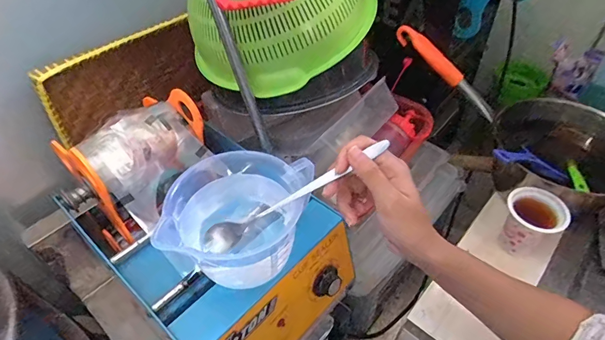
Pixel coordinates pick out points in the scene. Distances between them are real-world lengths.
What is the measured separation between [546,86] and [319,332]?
0.644m

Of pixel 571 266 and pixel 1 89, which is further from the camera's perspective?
pixel 1 89

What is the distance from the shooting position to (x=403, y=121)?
23.07 inches

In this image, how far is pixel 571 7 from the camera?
0.748 metres

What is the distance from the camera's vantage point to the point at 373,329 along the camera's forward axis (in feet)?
2.248

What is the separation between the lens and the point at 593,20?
0.781m

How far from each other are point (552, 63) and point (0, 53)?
94.1cm

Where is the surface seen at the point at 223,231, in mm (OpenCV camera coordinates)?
(-69, 54, 339)

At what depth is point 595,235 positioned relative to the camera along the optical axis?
21.40 inches

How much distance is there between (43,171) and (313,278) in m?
0.529

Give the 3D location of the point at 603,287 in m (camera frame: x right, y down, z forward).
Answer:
(0.397, 0.154, 0.516)

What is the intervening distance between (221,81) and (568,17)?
729 millimetres

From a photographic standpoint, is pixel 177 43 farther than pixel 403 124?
Yes

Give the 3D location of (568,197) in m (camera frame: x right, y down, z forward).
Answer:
(0.344, 0.036, 0.507)

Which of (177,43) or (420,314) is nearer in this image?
(420,314)

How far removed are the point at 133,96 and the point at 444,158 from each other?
1.817ft

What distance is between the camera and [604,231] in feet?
1.800

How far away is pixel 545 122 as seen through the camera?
2.015ft

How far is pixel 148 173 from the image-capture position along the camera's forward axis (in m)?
0.460

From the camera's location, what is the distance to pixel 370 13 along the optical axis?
480 millimetres

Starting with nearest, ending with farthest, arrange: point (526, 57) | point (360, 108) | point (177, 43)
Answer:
point (360, 108), point (177, 43), point (526, 57)

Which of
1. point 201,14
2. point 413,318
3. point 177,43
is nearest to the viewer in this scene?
point 201,14

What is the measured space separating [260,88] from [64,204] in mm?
264
